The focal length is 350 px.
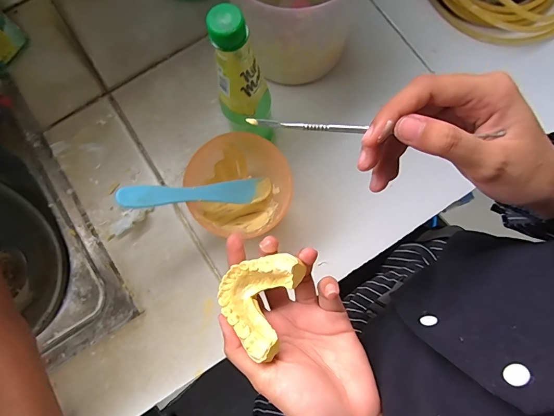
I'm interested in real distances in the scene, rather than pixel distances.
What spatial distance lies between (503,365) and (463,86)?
15.1cm

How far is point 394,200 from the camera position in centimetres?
44.4

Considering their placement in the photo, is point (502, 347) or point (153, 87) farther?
point (153, 87)

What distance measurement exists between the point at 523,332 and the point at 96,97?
21.68 inches

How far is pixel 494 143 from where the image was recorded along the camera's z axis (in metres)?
0.199

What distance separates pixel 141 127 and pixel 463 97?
41.8cm

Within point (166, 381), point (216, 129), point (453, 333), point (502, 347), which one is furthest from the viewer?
point (216, 129)

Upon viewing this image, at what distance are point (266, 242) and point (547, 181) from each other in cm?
17.8

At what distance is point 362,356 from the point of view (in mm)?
256

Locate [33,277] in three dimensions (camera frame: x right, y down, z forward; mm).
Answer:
(-397, 113, 575)

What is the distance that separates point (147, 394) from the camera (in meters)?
0.424

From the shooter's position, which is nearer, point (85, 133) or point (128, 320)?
point (128, 320)

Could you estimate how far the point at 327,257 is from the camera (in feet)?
1.480

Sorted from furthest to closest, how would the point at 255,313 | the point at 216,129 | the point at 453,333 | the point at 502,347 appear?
1. the point at 216,129
2. the point at 255,313
3. the point at 453,333
4. the point at 502,347

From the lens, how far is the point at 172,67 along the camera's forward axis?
508mm

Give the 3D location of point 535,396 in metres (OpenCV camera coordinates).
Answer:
(0.118, 0.086, 0.161)

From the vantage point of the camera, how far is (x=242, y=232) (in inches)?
16.63

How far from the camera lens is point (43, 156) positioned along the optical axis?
48.9cm

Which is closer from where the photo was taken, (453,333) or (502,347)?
(502,347)

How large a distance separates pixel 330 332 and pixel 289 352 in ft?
0.112

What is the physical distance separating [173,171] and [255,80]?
0.201 m

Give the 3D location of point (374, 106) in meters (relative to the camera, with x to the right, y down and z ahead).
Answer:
(0.139, -0.144, 0.502)

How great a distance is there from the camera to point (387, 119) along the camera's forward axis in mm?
198
